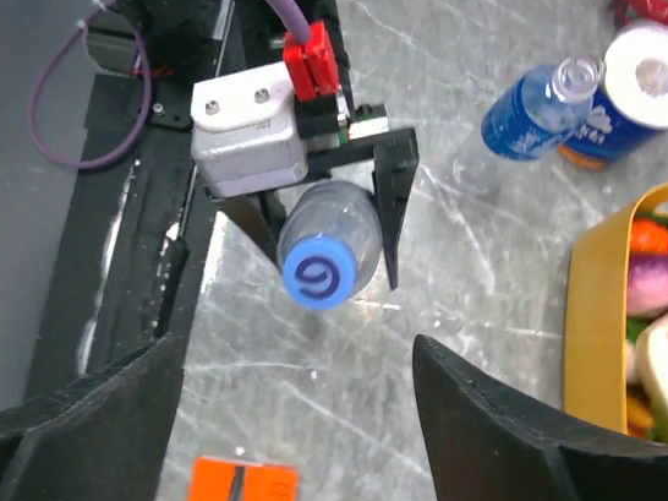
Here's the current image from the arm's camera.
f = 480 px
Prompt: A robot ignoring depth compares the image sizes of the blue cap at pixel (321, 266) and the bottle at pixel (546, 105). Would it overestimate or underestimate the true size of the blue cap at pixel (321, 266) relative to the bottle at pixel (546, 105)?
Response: overestimate

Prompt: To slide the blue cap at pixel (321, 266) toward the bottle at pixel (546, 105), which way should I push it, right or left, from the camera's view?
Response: right

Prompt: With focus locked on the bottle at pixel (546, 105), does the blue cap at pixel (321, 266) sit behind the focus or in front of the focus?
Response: in front of the focus

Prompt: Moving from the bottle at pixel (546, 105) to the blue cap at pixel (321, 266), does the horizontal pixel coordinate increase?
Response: no

